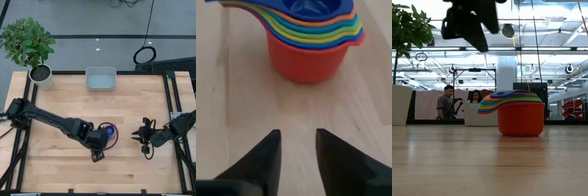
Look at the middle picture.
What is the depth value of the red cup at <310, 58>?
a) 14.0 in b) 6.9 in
b)
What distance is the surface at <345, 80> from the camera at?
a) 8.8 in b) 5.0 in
a)
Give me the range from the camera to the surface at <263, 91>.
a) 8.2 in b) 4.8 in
a)
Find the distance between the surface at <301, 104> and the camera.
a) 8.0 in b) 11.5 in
a)
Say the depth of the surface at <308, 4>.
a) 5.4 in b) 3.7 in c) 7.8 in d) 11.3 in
c)
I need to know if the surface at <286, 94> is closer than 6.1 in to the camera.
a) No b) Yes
a)
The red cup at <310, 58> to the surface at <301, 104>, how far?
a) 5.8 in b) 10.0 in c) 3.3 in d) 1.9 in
d)
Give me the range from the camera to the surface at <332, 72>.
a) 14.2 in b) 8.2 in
b)
